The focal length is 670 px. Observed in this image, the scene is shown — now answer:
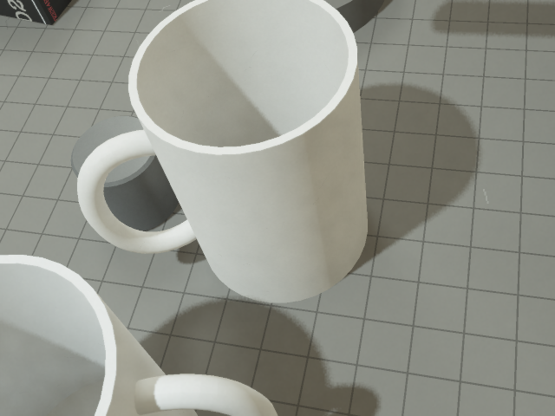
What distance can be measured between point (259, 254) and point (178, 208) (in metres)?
0.089

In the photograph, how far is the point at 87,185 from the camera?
0.820ft

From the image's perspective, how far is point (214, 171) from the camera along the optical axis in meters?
0.223

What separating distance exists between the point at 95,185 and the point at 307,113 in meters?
0.107

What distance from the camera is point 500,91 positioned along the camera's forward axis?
35.6cm

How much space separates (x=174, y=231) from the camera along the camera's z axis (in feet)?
0.981

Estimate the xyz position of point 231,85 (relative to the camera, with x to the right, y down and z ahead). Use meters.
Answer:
(-0.020, -0.054, 0.296)

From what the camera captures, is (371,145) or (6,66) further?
(6,66)

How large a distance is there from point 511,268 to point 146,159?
0.173m

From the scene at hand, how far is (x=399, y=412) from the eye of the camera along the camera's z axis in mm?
272

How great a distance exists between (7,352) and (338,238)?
0.136m

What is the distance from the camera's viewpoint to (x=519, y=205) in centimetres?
31.6

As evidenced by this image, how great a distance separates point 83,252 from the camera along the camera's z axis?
0.338 m

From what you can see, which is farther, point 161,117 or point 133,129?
point 133,129

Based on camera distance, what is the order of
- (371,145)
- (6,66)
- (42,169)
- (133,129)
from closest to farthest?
(133,129)
(371,145)
(42,169)
(6,66)

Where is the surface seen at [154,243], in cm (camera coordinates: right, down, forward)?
(-5.4, 1.6, 29.5)

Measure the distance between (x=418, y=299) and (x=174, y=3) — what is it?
0.844 feet

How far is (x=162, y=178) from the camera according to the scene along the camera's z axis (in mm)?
322

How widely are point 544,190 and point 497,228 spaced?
0.032 metres

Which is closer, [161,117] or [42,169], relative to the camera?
[161,117]

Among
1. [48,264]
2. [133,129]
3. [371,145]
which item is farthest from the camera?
[371,145]

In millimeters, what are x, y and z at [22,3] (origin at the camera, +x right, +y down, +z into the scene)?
(-165, -133, 431)

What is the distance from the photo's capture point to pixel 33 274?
8.27 inches
